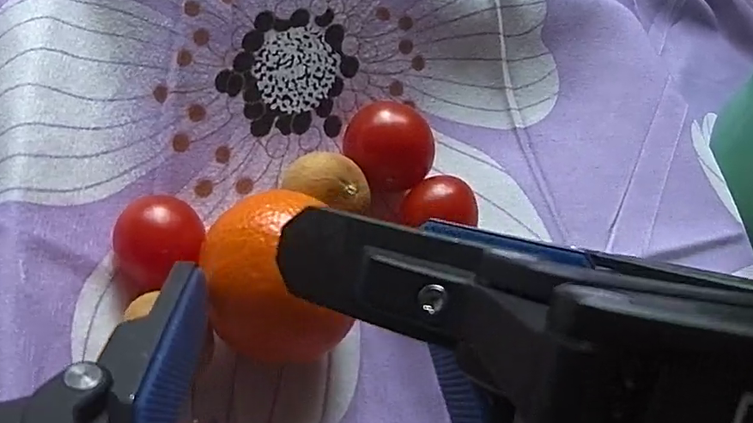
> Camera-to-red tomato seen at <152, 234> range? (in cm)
about 13.1 centimeters
